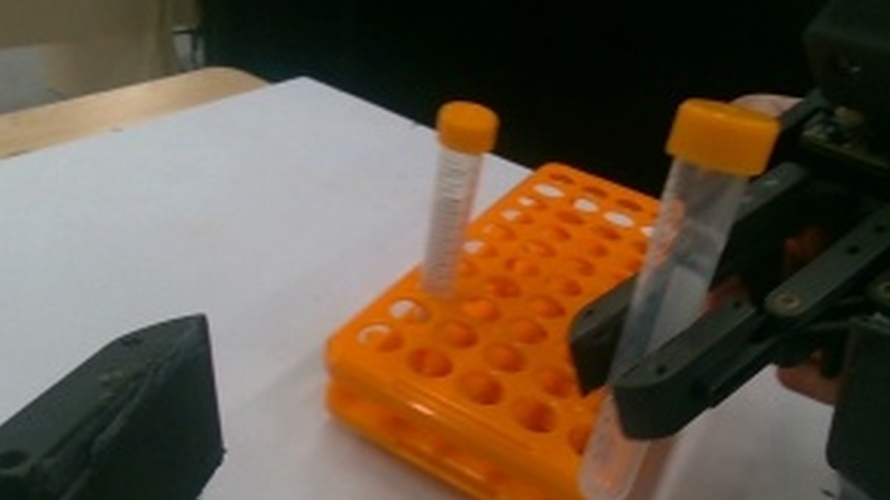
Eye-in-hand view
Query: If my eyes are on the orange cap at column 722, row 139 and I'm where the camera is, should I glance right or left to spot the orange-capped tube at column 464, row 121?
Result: Left
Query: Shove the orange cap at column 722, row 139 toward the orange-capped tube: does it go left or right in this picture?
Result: Left
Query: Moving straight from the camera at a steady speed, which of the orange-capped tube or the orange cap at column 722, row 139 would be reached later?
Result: The orange-capped tube
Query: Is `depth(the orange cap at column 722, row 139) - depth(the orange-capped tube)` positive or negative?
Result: Negative
